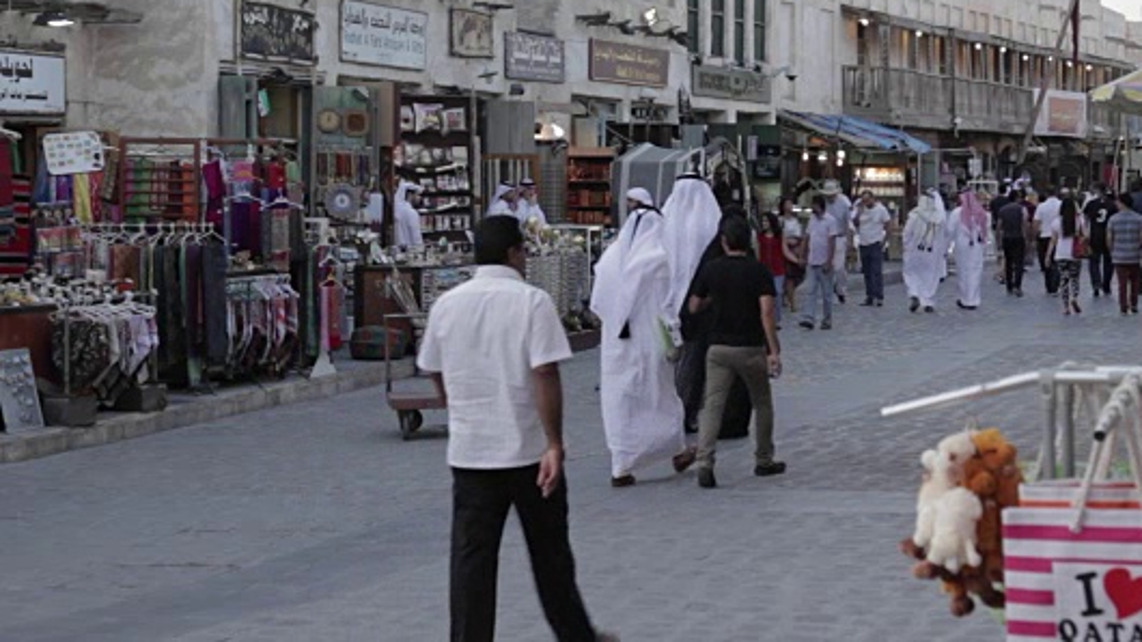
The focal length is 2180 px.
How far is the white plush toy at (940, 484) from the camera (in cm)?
547.7
